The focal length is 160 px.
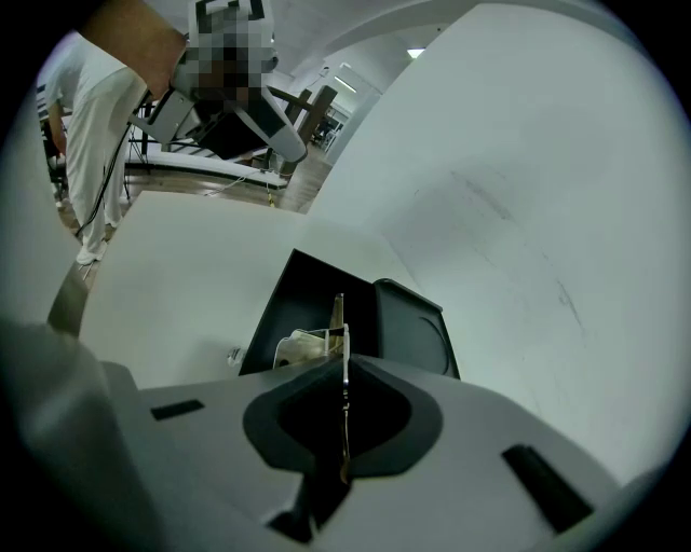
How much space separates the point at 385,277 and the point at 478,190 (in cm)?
32.5

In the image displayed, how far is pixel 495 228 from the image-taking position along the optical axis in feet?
0.958

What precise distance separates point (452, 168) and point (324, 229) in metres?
0.391

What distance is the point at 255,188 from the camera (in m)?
1.586

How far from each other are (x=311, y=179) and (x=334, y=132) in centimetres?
256.5

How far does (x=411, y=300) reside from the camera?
0.229 metres

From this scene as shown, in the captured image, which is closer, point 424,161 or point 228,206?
point 228,206

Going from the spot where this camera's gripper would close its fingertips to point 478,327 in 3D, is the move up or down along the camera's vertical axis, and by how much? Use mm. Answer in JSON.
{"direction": "down", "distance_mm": 66}

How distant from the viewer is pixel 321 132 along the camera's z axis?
3.816m

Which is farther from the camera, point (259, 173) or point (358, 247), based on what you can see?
point (259, 173)

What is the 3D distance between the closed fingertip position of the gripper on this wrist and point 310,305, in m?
0.111

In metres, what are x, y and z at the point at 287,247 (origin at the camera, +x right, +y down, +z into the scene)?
(-0.102, -0.048, 0.260)

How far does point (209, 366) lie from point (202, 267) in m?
0.116

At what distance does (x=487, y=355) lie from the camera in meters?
0.289

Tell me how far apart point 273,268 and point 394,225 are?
0.413m

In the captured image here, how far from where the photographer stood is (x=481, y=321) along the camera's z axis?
1.020 ft

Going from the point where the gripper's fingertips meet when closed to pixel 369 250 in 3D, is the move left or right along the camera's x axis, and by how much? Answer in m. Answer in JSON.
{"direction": "right", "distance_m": 0.060}

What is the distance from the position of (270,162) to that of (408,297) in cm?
267.3

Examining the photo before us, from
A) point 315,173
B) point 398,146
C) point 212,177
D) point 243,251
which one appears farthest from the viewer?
point 315,173

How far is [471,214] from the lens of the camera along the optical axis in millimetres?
333

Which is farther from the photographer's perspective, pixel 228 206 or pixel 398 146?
pixel 398 146

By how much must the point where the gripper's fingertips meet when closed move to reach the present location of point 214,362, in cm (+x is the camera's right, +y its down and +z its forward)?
(-11.6, 2.6, 0.8)

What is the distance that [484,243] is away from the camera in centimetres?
31.3

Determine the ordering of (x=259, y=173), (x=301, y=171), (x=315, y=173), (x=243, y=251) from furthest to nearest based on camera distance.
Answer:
(x=315, y=173) → (x=301, y=171) → (x=259, y=173) → (x=243, y=251)

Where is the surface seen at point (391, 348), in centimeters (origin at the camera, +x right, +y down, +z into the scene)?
(4.3, 7.3, 15.3)

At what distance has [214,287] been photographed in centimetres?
15.6

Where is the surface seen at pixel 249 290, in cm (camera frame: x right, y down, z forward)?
(-12.0, 1.7, 18.0)
